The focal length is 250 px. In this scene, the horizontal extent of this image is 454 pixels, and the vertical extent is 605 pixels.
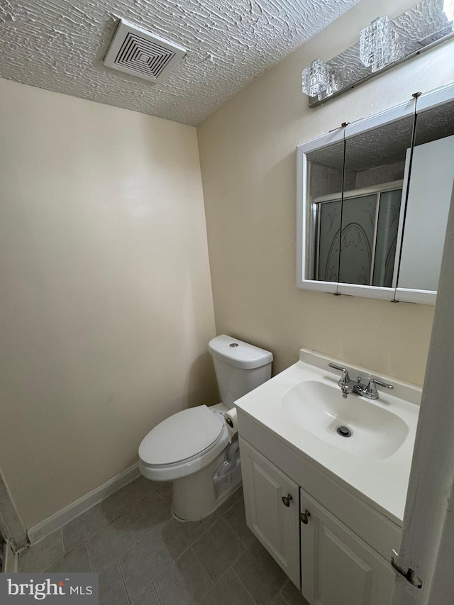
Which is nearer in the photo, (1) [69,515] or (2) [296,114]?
(2) [296,114]

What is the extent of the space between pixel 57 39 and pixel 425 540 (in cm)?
155

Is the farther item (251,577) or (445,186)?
(251,577)

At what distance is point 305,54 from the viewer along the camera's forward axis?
952 millimetres

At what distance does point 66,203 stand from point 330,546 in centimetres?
170

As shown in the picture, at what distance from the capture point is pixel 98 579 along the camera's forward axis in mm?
1114

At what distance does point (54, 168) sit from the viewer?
1123 millimetres

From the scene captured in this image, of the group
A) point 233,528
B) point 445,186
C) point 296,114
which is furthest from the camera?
point 233,528

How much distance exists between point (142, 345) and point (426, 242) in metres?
1.44

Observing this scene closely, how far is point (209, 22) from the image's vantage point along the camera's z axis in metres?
0.81

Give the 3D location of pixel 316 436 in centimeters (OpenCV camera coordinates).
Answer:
(29, 44, 80)

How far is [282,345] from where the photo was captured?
1343 mm

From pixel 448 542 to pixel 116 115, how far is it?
5.81 ft

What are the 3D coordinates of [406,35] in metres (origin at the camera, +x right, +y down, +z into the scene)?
(0.53, -0.79, 0.73)

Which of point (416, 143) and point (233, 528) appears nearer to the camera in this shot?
point (416, 143)

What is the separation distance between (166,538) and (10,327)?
130cm

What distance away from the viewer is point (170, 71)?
3.32ft

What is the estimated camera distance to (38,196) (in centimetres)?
110

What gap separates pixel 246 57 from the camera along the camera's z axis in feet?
3.23

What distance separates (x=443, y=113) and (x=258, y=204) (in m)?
0.72

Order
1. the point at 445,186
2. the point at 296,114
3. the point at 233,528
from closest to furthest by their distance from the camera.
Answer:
1. the point at 445,186
2. the point at 296,114
3. the point at 233,528

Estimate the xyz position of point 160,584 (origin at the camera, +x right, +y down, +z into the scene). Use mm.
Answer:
(-296, 1260, 1094)

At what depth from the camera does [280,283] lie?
4.14ft
